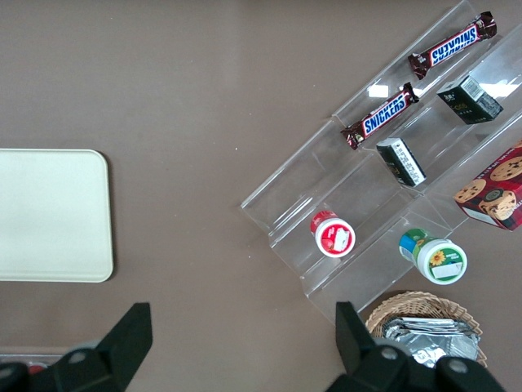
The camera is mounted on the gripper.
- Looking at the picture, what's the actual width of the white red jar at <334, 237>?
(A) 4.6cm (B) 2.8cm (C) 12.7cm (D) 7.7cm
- (A) 4.6cm
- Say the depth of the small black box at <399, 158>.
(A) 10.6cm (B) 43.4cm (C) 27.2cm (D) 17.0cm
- (B) 43.4cm
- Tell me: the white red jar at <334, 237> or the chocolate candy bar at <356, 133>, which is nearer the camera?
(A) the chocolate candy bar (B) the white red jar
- (B) the white red jar
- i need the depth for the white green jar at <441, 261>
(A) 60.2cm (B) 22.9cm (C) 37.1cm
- (C) 37.1cm
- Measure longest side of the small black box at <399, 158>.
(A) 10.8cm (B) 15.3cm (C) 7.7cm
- (C) 7.7cm
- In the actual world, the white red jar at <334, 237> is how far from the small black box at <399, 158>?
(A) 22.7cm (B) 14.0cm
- (B) 14.0cm
